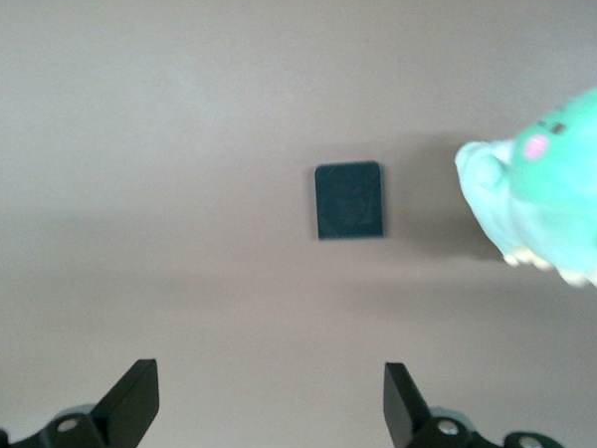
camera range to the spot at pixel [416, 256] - 0.433 m
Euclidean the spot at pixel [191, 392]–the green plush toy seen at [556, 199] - 0.470 m
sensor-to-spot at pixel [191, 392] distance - 0.506 m
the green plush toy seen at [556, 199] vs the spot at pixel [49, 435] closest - The spot at pixel [49, 435]
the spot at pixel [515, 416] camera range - 0.450 m
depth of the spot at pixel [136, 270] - 0.484 m
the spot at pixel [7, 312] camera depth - 0.521 m
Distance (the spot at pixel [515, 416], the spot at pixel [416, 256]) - 0.232 m
